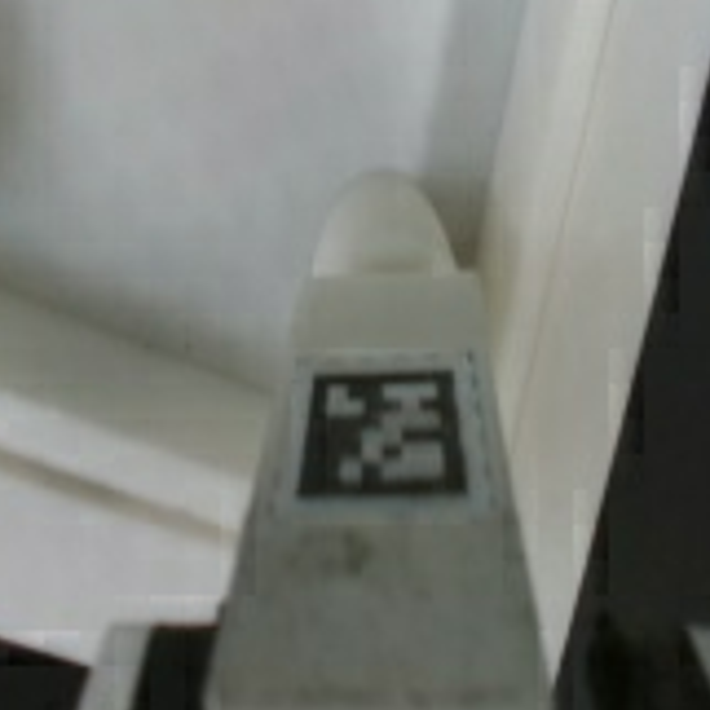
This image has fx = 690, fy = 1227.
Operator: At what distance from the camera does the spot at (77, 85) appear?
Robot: The spot at (77, 85) lies at roughly 14.1 centimeters from the camera.
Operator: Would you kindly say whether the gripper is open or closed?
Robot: I can't tell, because only one finger is clearly in view.
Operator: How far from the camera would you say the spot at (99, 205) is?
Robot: In this image, the depth of the spot at (99, 205) is roughly 14.7 centimeters.
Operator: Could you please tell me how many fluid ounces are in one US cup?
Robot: There are 8 US fluid ounces in one US cup.
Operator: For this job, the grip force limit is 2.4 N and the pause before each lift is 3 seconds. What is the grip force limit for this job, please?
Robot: 2.4 N
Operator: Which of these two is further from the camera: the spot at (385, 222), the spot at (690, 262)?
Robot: Between the spot at (385, 222) and the spot at (690, 262), the object deeper in the scene is the spot at (690, 262).
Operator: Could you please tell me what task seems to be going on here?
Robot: Reaching toward a white, raised-edge surface
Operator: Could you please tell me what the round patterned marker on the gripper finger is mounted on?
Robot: The marker is square, on a grey finger
